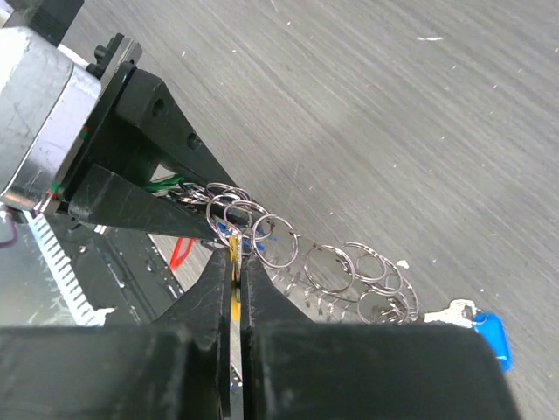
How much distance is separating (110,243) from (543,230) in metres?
0.439

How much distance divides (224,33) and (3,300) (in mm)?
438

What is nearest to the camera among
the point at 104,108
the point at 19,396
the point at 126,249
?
the point at 19,396

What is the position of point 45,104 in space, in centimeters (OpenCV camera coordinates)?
(-5.8, -2.6, 8.9)

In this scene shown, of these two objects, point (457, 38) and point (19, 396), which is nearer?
point (19, 396)

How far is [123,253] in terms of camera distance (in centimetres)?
42.5

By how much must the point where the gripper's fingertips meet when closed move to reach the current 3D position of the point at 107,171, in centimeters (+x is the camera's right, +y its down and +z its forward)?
(-4.9, -3.4, -0.9)

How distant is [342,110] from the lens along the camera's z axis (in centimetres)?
41.5

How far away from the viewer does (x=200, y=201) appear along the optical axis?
0.195 meters

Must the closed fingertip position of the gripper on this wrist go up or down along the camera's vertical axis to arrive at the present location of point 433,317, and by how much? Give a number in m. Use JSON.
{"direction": "down", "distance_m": 0.075}

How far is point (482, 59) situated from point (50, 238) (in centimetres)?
52.9

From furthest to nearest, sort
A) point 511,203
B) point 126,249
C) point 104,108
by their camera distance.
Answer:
point 126,249 → point 511,203 → point 104,108

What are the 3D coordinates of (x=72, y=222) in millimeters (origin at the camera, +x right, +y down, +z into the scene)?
(-257, 16, 447)

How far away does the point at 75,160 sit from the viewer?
0.137 meters

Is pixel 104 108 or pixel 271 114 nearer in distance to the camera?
pixel 104 108

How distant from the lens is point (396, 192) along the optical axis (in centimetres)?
38.2

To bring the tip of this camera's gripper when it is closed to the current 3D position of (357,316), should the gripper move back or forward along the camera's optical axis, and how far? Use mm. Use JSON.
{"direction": "forward", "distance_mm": 214}

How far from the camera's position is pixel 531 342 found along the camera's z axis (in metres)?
0.328

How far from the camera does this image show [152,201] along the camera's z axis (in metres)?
0.169

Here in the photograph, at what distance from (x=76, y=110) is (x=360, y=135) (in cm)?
34.0

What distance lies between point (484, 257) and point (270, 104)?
0.873 feet

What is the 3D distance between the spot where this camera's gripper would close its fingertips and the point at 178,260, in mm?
279

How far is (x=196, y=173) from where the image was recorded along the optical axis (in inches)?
7.31

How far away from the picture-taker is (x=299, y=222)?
394mm

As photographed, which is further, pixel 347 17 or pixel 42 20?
pixel 347 17

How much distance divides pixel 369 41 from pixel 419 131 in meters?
0.121

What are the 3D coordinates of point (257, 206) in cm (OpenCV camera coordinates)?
(-1.3, -0.2, 21.7)
